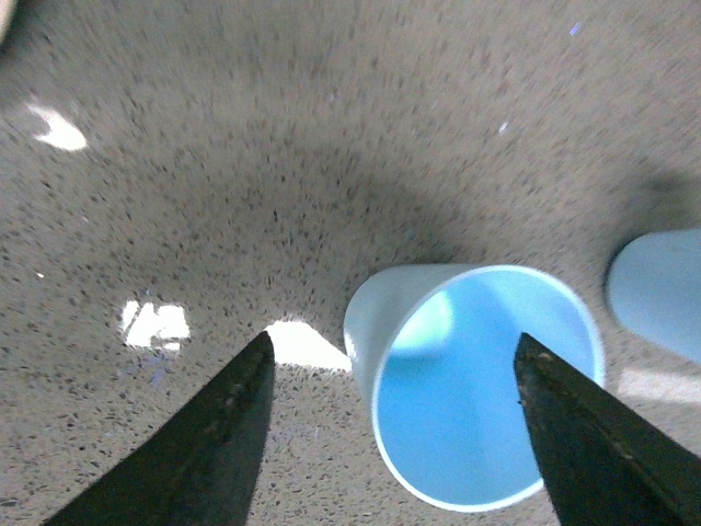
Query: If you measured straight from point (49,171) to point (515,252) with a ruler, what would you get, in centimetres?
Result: 21.6 cm
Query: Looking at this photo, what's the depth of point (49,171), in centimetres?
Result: It's roughly 17.2 cm from the lens.
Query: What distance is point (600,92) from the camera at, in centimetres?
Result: 24.2 cm.
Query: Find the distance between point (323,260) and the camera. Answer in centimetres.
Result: It's 20.4 cm away.
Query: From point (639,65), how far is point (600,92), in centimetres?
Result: Approximately 3.3 cm.
